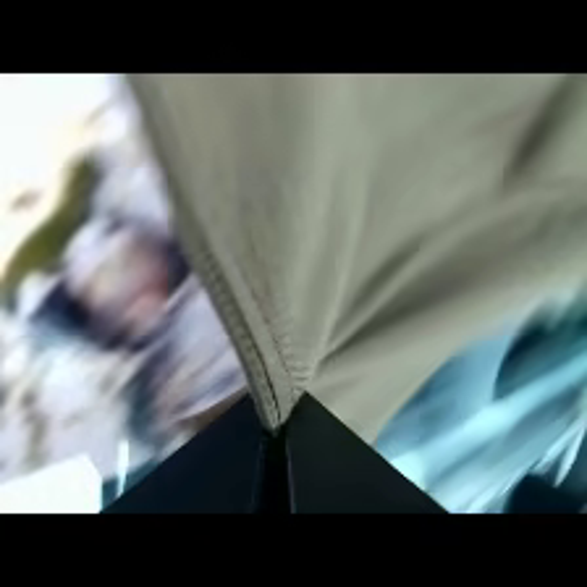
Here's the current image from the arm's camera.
Looking through the camera, the spot at pixel (93, 420) is about 270 millimeters away.
Looking through the camera, the spot at pixel (45, 189) is about 216 millimeters away.
Looking through the camera, the spot at pixel (51, 276) is about 230 millimeters away.
Looking through the camera, the spot at pixel (121, 300) is about 253 millimeters away.
Looking through the camera, the spot at pixel (77, 113) is about 212 millimeters away.
Looking through the camera, the spot at pixel (79, 438) is about 271 millimeters away.
The 3D distance between the spot at pixel (93, 420) and the spot at pixel (100, 420) comes to 4 millimeters.
In this image, the depth of the spot at pixel (100, 420) is roughly 272 millimeters.
